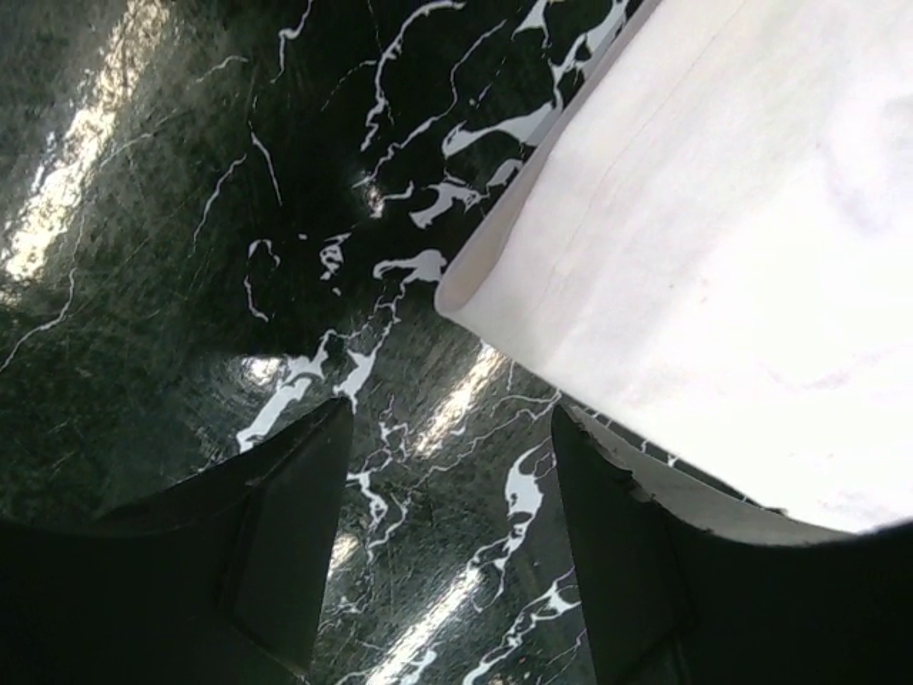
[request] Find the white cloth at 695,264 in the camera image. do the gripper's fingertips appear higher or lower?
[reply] Lower.
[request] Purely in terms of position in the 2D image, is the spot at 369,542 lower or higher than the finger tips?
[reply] Lower.
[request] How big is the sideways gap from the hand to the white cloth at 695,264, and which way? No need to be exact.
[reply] Right by 79 millimetres.
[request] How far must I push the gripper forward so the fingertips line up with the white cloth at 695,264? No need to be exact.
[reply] 56 millimetres.
